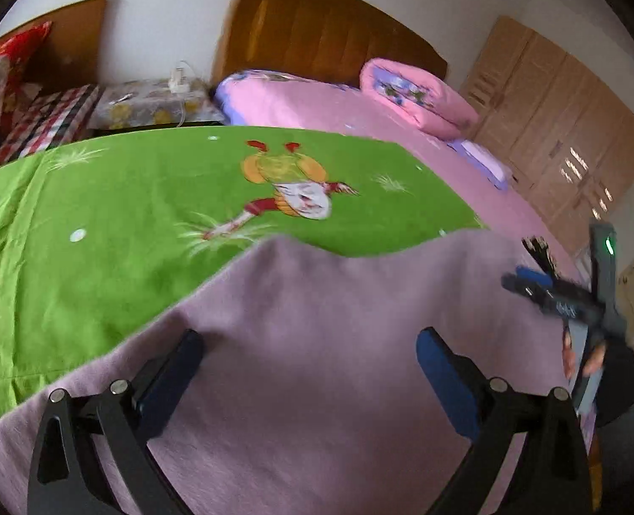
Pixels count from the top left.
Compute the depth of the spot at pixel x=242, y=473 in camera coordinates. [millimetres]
Approximately 78mm.
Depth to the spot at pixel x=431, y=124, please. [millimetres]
Approximately 1117mm.
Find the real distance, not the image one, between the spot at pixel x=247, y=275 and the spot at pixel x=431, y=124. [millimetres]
Approximately 1347mm.
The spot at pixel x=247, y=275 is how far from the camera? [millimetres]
Approximately 138mm.
